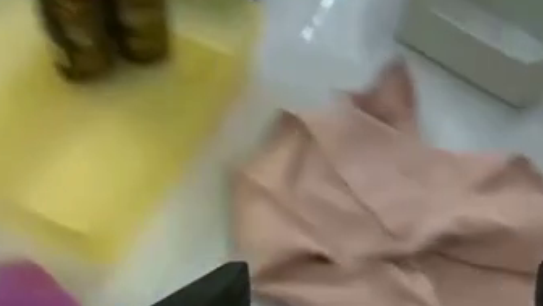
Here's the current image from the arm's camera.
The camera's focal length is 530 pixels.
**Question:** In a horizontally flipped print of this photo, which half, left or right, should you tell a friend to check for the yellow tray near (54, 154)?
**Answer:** Right.

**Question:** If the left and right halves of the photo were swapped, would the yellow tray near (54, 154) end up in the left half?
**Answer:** No.

